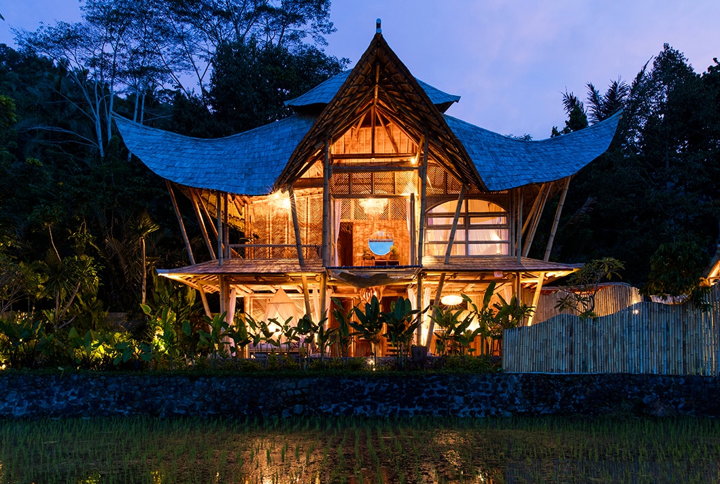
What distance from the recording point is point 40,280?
18832mm

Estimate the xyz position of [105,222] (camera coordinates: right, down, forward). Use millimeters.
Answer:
(-8449, -653, 22567)

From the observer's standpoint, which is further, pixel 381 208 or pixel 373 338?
pixel 381 208

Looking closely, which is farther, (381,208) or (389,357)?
(381,208)

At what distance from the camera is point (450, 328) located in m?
14.5

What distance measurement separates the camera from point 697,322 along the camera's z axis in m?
12.2

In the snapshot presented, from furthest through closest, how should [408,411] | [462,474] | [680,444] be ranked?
[408,411] → [680,444] → [462,474]

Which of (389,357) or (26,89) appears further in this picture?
(26,89)

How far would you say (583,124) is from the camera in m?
28.3

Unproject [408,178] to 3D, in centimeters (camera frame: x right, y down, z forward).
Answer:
(129, -168, 1798)

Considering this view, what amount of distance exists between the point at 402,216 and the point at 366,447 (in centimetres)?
958

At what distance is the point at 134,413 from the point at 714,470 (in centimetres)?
975

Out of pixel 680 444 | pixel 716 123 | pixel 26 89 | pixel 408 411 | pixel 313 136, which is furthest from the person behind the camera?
pixel 26 89

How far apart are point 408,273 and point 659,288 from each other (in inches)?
199

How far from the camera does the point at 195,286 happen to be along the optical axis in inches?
712

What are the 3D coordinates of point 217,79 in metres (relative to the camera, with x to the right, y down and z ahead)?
(-5.34, -6.11, 25.68)

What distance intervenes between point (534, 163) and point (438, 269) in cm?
399

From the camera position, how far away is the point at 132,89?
112 feet

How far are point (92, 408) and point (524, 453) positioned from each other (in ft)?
27.2

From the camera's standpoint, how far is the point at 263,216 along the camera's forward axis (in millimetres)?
18747

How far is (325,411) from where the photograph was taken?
12.8 metres

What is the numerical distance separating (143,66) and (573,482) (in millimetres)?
30580

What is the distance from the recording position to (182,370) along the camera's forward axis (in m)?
13.6
